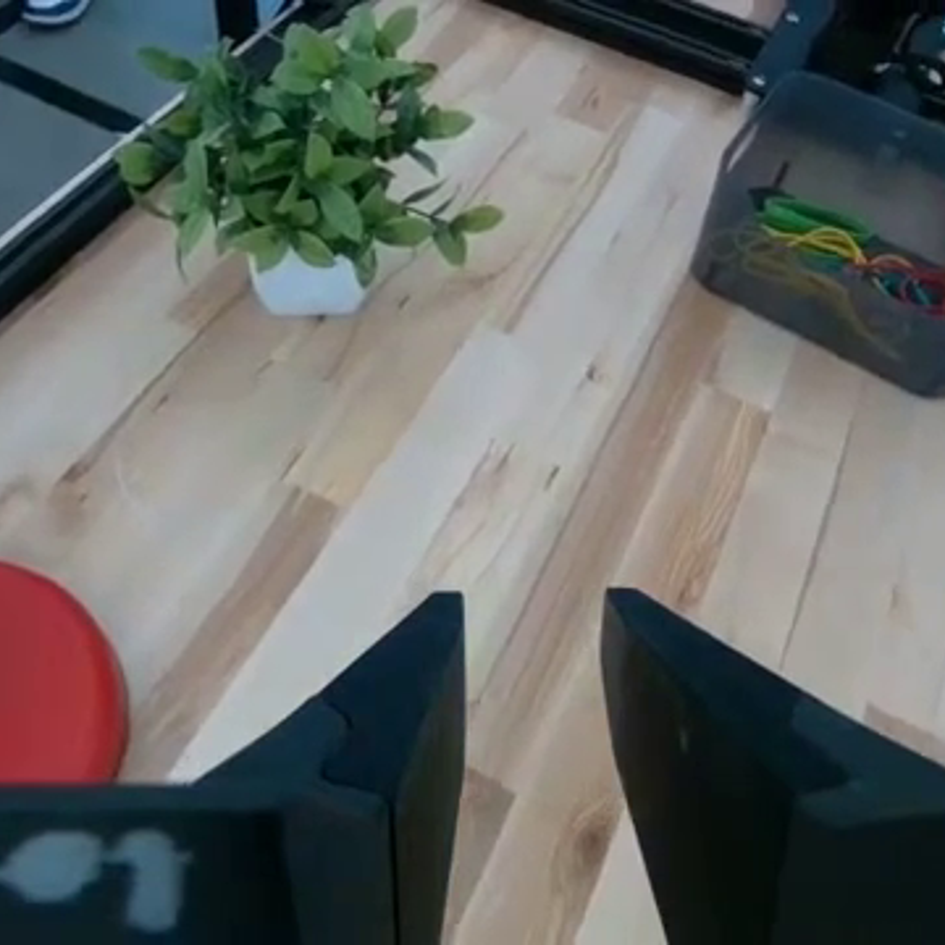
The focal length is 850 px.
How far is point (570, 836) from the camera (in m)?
0.355
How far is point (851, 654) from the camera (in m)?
0.414
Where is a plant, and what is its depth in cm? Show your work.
Position in the image: (258, 166)
Opposite edges: (131, 190), (469, 126)
Apparent size = √((469 − 131)² + (190 − 126)²) = 344 px
Actual size ≈ 17.0 cm
Distance from the camera = focal length × actual size / apparent size = 850 × 17.0 / 344 = 42.0 cm
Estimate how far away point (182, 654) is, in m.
0.379
